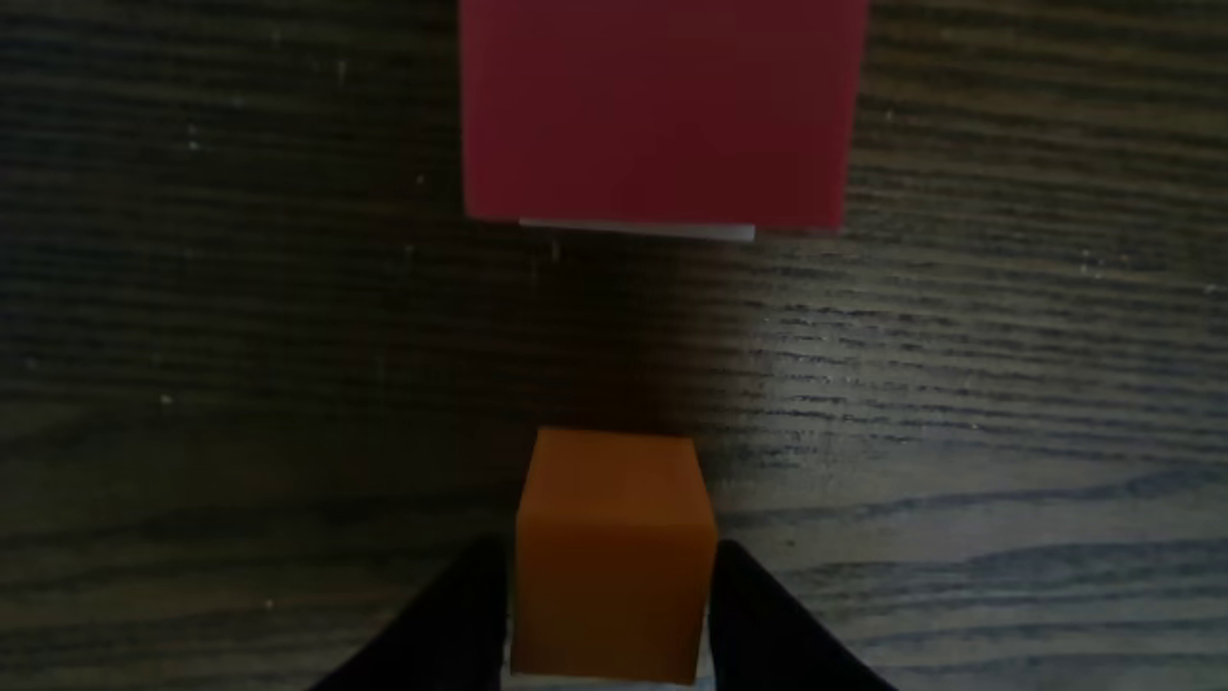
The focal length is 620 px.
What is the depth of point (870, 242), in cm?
9.4
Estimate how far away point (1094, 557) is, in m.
0.108
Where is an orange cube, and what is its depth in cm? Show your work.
Position in the image: (616, 526)
Opposite edges: (517, 549), (712, 562)
Span in pixels = √((712 − 517)² + (562 − 549)²) = 195 px
Actual span ≈ 2.5 cm
Distance from the camera = focal length × actual span ÷ span in pixels = 620 × 2.5 ÷ 195 = 7.9 cm
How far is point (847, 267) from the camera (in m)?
0.095
